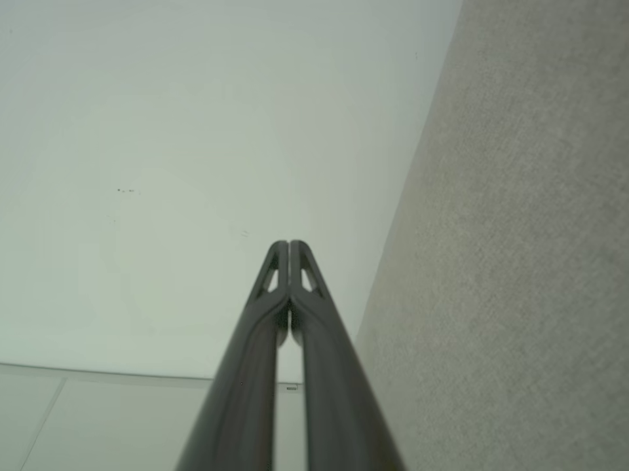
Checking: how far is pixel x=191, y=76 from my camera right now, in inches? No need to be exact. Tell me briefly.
The z-distance from the camera to pixel x=191, y=76 is 20 in.
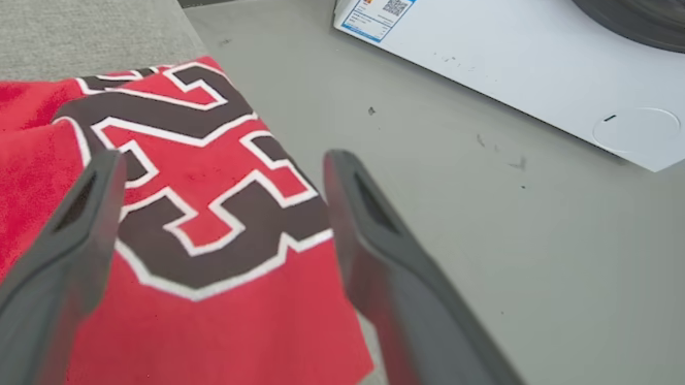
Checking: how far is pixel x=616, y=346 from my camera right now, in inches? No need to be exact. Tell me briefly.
The z-distance from the camera to pixel x=616, y=346 is 31 in.
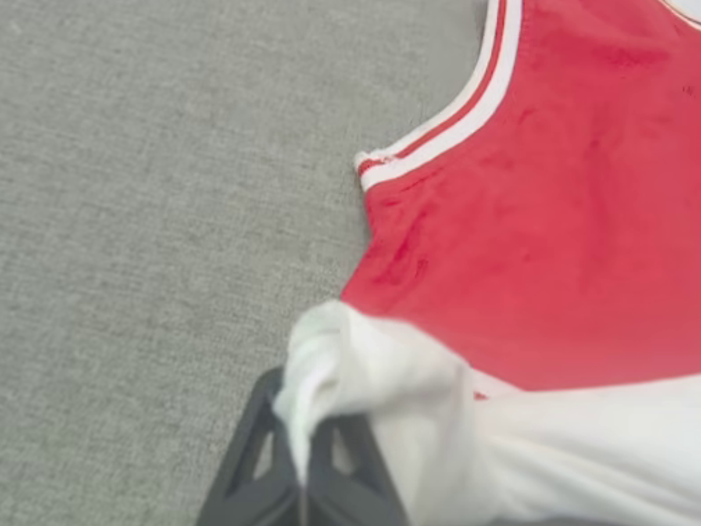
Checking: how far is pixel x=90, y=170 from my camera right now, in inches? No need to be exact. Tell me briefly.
The z-distance from the camera to pixel x=90, y=170 is 8 in.
